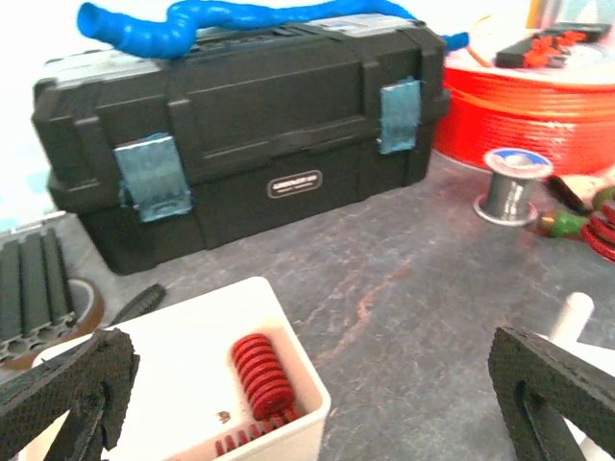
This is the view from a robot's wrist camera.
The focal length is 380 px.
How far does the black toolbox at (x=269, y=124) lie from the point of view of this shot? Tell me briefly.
Somewhere near 35.0 centimeters.
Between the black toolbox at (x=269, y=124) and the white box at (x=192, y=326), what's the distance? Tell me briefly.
Close to 19.5 centimeters.
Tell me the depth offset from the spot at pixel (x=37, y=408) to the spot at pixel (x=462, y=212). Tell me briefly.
36.9 centimeters more distance.
